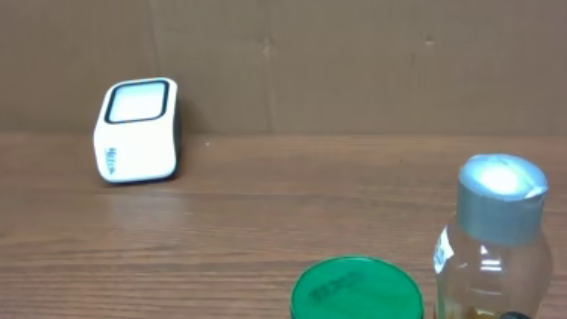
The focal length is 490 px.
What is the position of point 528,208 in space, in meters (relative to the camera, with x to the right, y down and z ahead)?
(0.089, 0.018, 0.185)

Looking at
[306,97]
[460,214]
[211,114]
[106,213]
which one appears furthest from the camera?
[211,114]

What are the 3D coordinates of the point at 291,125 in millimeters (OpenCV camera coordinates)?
(10, -44, 640)

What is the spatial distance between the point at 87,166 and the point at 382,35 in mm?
392

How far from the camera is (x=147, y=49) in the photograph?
2.093 ft

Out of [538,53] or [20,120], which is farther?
[20,120]

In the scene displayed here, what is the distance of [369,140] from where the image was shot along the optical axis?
60.6 centimetres

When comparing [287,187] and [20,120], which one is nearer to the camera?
[287,187]

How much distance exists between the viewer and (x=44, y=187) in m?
0.564

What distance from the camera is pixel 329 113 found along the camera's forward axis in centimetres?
62.1

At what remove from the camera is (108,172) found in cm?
53.9

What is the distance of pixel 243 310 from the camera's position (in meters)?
0.359

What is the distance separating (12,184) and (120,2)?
0.263 meters

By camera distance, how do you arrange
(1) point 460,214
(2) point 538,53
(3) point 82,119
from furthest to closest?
(3) point 82,119 → (2) point 538,53 → (1) point 460,214

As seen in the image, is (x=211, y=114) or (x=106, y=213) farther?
(x=211, y=114)

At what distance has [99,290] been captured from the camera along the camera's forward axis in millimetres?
389

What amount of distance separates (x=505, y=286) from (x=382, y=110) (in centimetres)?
42.1

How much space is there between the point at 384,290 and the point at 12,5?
654 millimetres

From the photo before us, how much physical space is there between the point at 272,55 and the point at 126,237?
28.4 centimetres

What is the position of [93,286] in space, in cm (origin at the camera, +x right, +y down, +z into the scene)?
(-15.6, 10.4, 39.4)

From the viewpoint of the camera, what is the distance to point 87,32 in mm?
648

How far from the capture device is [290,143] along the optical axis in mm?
620

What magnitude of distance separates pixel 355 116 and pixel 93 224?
0.331 metres
